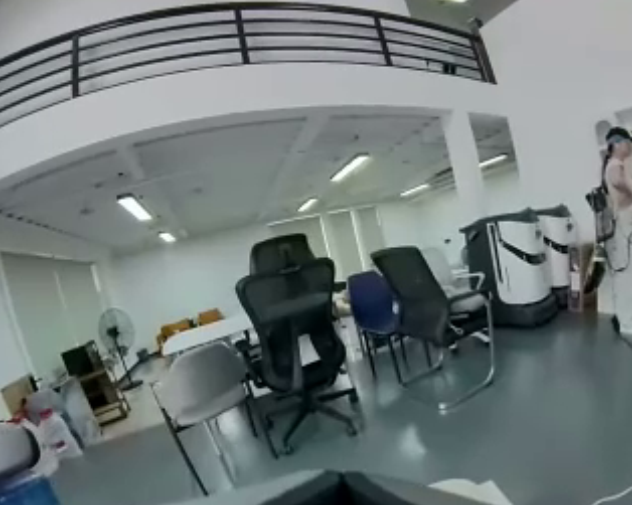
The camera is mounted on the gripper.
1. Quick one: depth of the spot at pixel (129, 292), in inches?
That's 204 in.
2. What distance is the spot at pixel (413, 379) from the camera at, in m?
Maybe 2.01 m.
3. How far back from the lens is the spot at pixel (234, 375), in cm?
Around 141 cm.
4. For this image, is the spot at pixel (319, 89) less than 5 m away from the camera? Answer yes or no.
yes
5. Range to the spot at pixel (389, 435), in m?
1.43 m.
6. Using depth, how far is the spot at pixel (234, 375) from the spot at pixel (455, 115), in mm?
Looks like 3602 mm.
